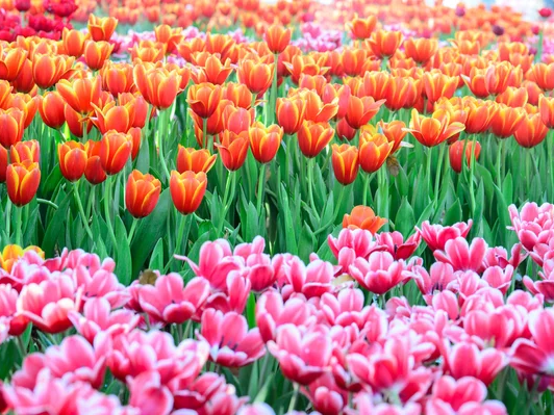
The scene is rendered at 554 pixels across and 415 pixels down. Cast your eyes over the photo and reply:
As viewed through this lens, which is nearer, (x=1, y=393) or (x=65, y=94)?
(x=1, y=393)

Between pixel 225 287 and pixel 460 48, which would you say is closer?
pixel 225 287

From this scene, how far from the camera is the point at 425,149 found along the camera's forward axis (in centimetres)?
295

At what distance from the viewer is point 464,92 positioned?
15.5 feet

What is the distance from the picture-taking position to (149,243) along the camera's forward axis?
7.10ft

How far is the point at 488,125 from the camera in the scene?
2779 mm

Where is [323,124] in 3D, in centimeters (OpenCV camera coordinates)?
(14, -26, 244)

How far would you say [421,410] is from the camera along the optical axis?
1.13m

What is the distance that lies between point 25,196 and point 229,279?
34.1 inches

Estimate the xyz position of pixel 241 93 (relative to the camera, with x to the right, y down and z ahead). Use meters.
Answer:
(-0.12, -0.39, 2.69)

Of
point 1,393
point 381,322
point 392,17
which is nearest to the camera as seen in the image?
point 1,393

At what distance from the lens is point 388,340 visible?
114 cm

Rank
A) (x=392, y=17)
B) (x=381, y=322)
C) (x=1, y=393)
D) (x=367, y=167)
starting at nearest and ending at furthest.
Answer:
(x=1, y=393) < (x=381, y=322) < (x=367, y=167) < (x=392, y=17)

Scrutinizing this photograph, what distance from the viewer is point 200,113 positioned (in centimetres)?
251

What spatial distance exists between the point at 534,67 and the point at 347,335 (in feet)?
8.75

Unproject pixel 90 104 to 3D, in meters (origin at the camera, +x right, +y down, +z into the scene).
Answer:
(-0.57, -0.32, 2.41)

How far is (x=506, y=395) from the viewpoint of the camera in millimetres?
1374

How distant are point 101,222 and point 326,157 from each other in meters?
0.95

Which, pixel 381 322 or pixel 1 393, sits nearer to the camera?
pixel 1 393

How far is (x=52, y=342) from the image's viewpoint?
145 cm

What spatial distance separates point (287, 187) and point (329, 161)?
0.95ft

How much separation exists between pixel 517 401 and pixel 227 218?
1351 mm

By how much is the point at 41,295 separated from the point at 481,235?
5.05ft
